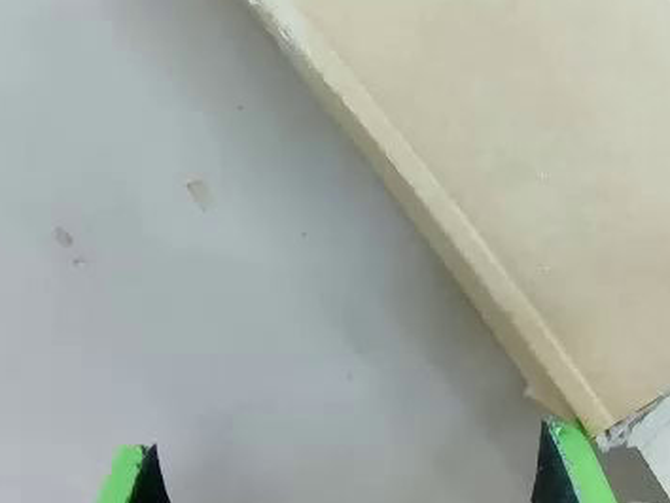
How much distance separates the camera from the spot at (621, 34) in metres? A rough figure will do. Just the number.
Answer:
0.12
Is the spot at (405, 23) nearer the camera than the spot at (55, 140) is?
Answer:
Yes.
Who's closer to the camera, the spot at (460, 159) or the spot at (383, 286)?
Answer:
spot at (460, 159)
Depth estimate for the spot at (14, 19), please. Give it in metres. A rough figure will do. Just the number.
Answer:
0.28
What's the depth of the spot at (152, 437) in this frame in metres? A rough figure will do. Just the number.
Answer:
0.25
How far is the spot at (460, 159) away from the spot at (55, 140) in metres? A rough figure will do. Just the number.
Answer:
0.20
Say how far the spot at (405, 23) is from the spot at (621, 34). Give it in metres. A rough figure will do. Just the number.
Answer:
0.04
